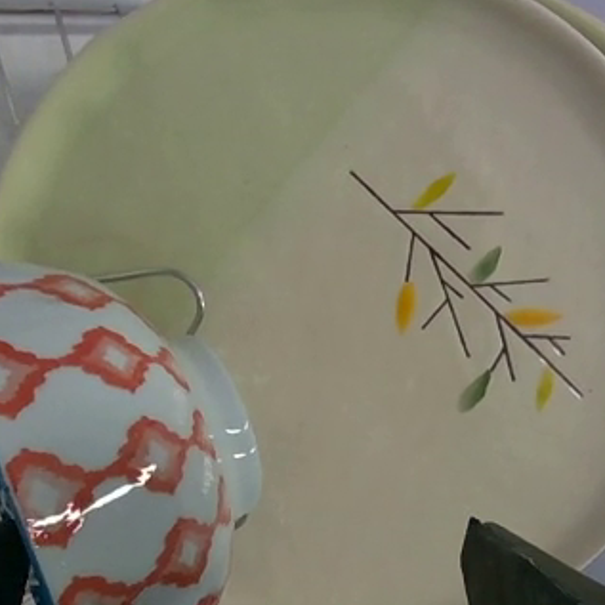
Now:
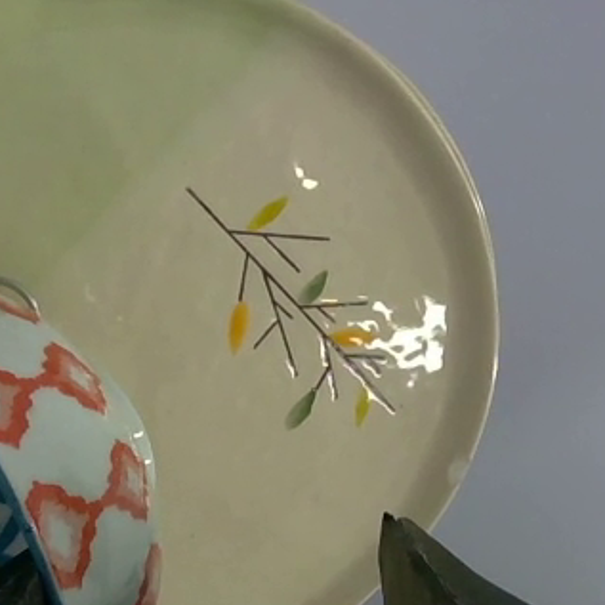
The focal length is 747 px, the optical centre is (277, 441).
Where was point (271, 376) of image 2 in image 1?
[442, 358]
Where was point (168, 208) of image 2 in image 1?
[333, 193]
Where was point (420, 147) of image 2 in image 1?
out of view
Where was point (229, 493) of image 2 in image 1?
[400, 473]
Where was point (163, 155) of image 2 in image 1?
[326, 141]
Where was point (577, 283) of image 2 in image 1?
out of view
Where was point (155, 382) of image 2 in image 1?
[324, 362]
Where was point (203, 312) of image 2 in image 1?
[370, 292]
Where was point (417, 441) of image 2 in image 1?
out of view
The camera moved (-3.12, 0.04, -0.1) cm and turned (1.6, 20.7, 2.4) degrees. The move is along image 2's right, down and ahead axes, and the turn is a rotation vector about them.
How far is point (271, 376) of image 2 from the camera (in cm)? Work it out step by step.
Same point in image 1: (442, 358)
Lens distortion: small
Corrected for the turn = (442, 358) rotated by (-1.6, -20.7, -2.4) degrees = (166, 379)
Parallax in x = 166 - 271 = -105 px
Pixels from centre = 166 - 277 = -111 px
Depth = (focal length · move right - pixels from centre · move ahead) / parallax = (747 · (-3.12) - (-111) · (-0.1)) / (-105) = (-2330.64 - 11.1) / (-105) = -2341.74 / (-105) = 22.3 cm
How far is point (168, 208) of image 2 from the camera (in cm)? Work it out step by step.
Same point in image 1: (333, 193)
Lens distortion: small
Corrected for the turn = (333, 193) rotated by (-1.6, -20.7, -2.4) degrees = (47, 210)
Parallax in x = 47 - 168 = -121 px
Pixels from centre = 47 - 277 = -230 px
Depth = (focal length · move right - pixels from centre · move ahead) / parallax = (747 · (-3.12) - (-230) · (-0.1)) / (-121) = (-2330.64 - 23) / (-121) = -2353.64 / (-121) = 19.5 cm
